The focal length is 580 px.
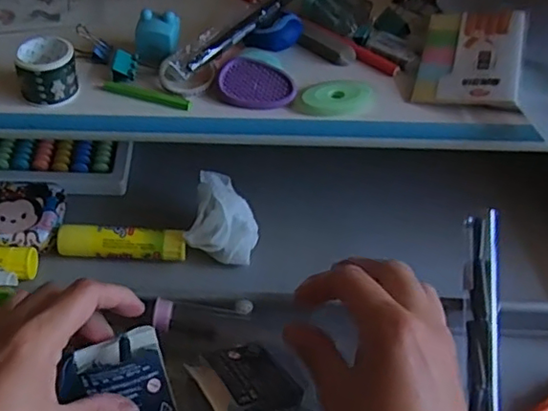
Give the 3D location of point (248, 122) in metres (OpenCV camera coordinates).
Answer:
(-0.017, -0.052, 0.366)

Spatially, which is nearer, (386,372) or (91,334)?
(386,372)

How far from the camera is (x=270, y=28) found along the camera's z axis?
1.290ft

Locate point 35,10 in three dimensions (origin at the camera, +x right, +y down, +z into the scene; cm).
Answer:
(-18.6, -15.3, 42.8)

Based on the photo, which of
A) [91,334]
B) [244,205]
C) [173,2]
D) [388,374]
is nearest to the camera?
[388,374]

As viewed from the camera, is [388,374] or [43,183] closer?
[388,374]

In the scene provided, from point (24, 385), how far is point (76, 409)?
3.8cm

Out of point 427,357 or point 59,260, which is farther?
point 59,260

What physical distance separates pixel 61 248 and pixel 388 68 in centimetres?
26.2

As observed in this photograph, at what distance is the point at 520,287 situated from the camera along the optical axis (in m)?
0.449

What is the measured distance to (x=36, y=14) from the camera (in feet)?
1.396

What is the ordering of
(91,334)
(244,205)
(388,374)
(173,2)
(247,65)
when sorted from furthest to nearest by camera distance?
(173,2), (244,205), (247,65), (91,334), (388,374)

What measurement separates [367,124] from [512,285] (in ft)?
0.558

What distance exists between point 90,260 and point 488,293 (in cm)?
26.5

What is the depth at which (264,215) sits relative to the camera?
1.560ft

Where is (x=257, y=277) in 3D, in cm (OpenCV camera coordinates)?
(-1.4, 5.3, 43.5)

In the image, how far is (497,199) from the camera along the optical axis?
522 millimetres

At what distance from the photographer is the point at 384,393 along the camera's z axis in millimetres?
270

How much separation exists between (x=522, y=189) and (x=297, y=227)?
18.5cm

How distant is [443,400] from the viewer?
0.274 metres

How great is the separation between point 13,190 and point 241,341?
0.216m

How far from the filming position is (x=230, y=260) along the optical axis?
0.421m

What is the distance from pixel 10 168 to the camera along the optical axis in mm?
459
